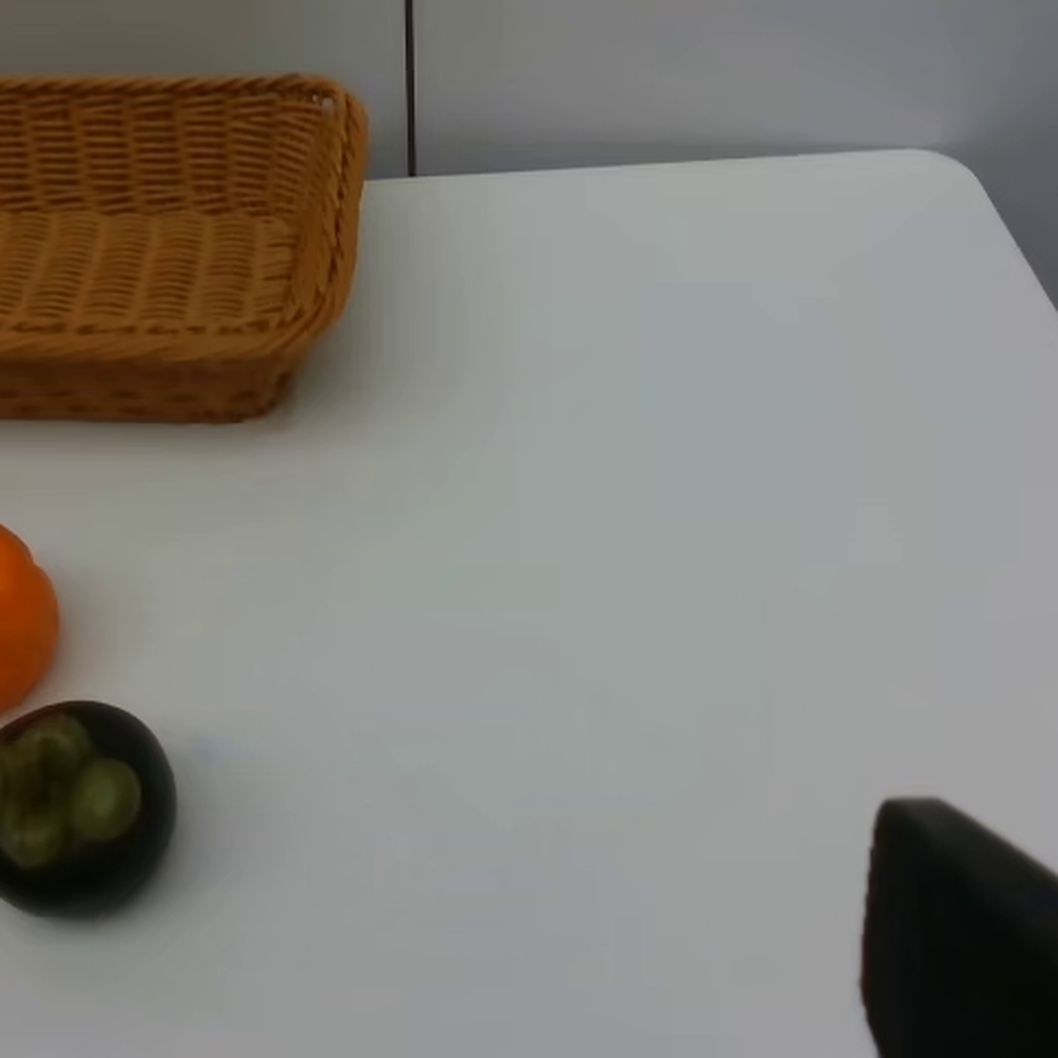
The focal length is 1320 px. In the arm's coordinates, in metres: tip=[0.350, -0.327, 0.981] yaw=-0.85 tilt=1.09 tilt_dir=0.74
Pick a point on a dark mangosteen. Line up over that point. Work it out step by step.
Dark mangosteen: at (69, 805)
Going straight down, the gripper lands: below the picture
Error right in the picture ≈ -0.098 m
Error up in the picture ≈ 0.131 m
Picture right, in the arm's axes = (cos(yaw), sin(yaw)) = (cos(-0.85), sin(-0.85)) = (0.660, -0.751)
Picture up, in the arm's axes = (-sin(yaw), cos(yaw)) = (0.751, 0.660)
Move = error right × picture right + error up × picture up = -0.098 × (0.660, -0.751) + 0.131 × (0.751, 0.660) = (0.034, 0.160) m
Goal = tip + move = (0.350, -0.327) + (0.034, 0.160) = (0.384, -0.167) m
Distance to move = √(0.034² + 0.160²) = 0.164 m
Lined up before moving (within 0.02 m)? 0.164 ≥ 0.02, so no
